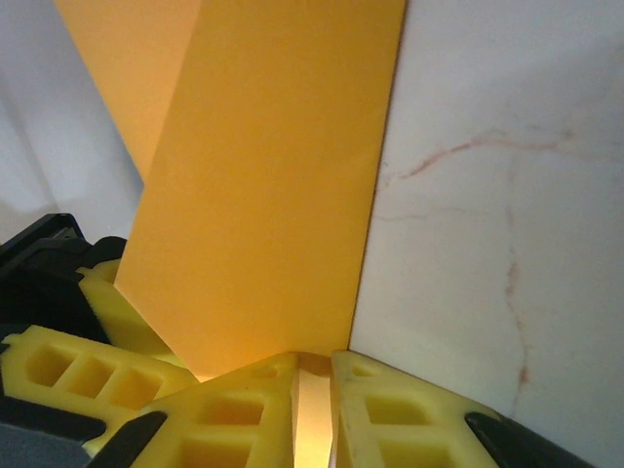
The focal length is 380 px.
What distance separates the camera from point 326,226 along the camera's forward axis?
0.234 ft

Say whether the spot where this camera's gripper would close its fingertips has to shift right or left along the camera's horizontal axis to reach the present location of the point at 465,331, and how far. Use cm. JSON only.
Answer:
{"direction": "right", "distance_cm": 2.4}

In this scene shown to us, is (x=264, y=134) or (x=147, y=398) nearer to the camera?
(x=264, y=134)

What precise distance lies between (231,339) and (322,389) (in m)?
0.03

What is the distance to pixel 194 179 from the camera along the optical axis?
0.245 ft

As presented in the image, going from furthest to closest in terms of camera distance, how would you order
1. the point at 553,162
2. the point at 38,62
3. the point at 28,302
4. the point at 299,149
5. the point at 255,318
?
the point at 38,62, the point at 28,302, the point at 255,318, the point at 299,149, the point at 553,162

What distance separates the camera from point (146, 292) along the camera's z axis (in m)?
0.09

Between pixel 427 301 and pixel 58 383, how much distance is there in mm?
92

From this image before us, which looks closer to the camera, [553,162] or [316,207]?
[553,162]

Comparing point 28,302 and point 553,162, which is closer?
point 553,162

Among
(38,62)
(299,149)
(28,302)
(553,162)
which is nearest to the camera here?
(553,162)

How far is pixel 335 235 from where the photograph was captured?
72 millimetres

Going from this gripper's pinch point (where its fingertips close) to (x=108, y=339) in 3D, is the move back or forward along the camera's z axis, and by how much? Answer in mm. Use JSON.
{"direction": "forward", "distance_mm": 42}

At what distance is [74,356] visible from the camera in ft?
0.34

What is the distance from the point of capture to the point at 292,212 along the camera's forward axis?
7.1cm

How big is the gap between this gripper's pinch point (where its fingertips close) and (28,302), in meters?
0.10

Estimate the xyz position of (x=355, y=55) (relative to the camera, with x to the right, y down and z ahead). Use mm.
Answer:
(6, -25, 54)

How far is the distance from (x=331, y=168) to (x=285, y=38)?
0.02 metres

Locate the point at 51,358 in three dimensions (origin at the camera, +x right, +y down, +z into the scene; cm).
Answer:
(-7.0, 3.3, 10.2)

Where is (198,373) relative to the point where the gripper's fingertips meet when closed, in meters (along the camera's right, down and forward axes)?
(-0.032, 0.005, 0.011)

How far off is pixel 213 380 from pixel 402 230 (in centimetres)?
4.7

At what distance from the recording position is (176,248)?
84 mm

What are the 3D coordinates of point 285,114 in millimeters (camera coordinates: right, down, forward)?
(-4, -19, 62)

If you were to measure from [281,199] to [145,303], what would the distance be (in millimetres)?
50

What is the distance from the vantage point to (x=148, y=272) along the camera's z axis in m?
0.09

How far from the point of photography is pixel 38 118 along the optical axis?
1.585ft
